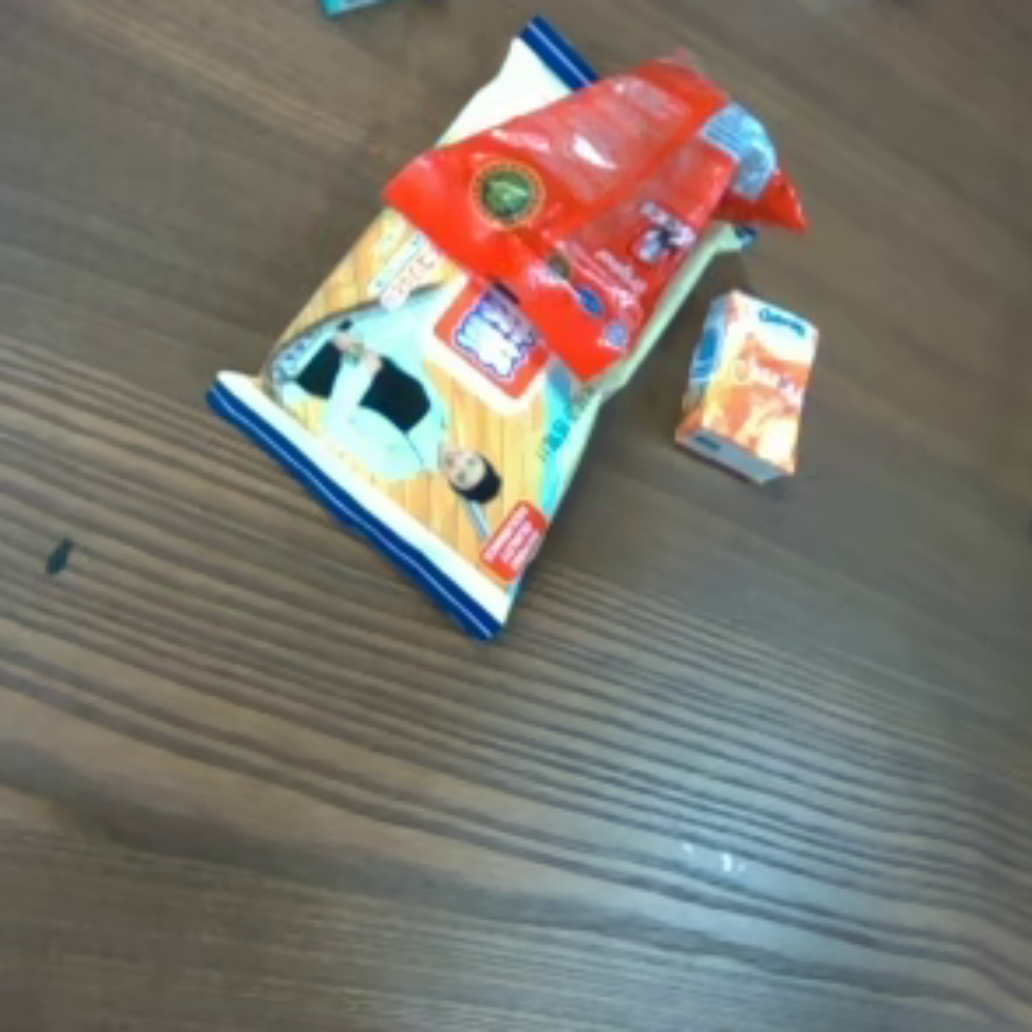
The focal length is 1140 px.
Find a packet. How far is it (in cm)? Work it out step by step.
Location: (414, 404)
Endpoints: (340, 266), (593, 423)
Size in pixels = sqrt((593 - 340)^2 + (423 - 266)^2) = 298 px
Physical size: about 11.1 cm
Depth = focal length * physical size / size in pixels = 1140 * 11.1 / 298 = 42.5 cm
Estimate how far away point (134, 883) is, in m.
0.378
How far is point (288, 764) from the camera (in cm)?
40.7
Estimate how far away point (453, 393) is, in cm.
41.7
